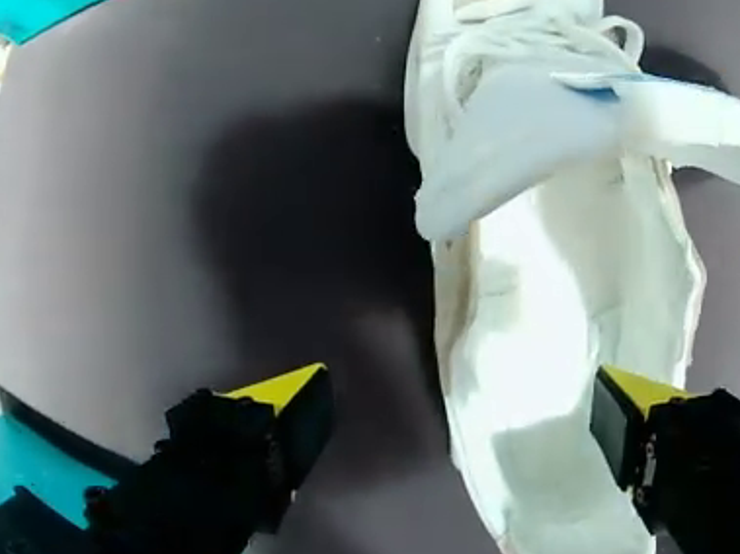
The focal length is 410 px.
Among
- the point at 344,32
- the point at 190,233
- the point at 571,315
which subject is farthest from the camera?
the point at 190,233

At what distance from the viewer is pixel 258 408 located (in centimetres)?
8.2

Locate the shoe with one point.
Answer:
(526, 322)

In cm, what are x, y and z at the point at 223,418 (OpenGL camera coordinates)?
(-3.0, -2.8, -7.5)

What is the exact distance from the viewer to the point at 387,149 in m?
0.21

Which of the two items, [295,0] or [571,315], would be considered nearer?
[571,315]

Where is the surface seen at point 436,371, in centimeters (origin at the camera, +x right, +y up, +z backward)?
(3.3, -5.0, -21.2)

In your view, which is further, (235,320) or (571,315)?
(235,320)

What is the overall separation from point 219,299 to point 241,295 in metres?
0.02

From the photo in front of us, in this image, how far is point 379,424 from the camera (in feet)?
0.73

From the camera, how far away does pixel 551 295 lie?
0.17 metres

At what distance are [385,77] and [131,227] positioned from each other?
195 millimetres

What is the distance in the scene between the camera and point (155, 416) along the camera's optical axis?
0.847ft

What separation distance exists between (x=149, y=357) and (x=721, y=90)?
40.9 centimetres

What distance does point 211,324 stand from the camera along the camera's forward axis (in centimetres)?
24.0

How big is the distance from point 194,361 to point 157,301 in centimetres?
4.6

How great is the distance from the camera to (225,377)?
240 millimetres

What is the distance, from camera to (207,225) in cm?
23.6
